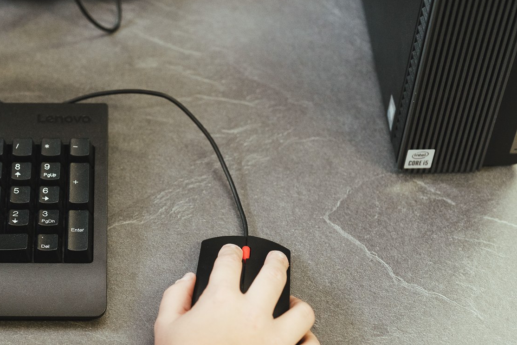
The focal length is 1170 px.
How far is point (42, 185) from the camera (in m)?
0.841
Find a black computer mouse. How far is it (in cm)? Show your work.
Position in the image: (247, 264)
Opposite edges: (199, 255), (290, 275)
Size in pixels = √((290 - 199)² + (275 - 255)²) = 93 px
Actual size ≈ 6.5 cm
Distance = focal length × actual size / size in pixels = 1170 × 6.5 / 93 = 81.8 cm
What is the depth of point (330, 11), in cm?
101.6
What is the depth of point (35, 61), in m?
0.985
